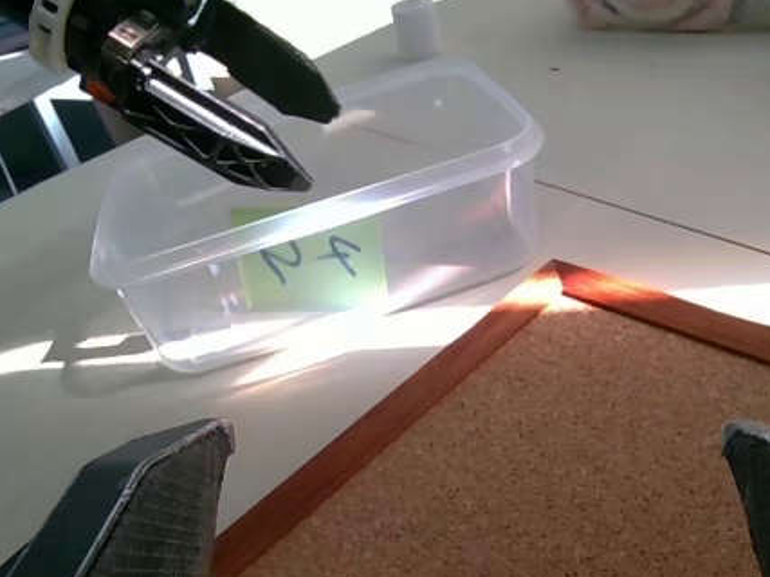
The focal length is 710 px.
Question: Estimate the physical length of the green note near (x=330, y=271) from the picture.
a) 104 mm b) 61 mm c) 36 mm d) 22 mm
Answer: b

